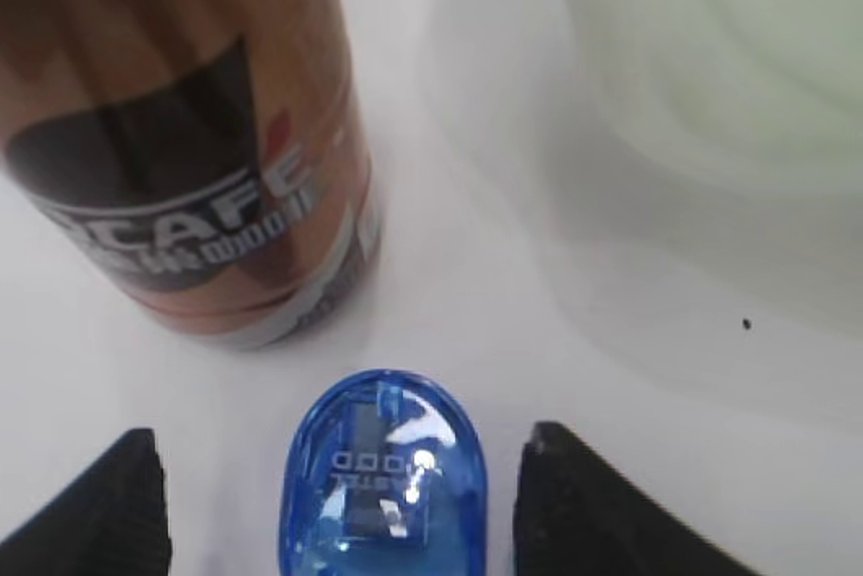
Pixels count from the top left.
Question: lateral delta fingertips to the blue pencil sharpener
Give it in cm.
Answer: Right by 0.9cm.

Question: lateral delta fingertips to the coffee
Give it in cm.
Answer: Left by 1.9cm.

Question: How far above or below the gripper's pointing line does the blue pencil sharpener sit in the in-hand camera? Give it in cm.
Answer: Down by 1.9cm.

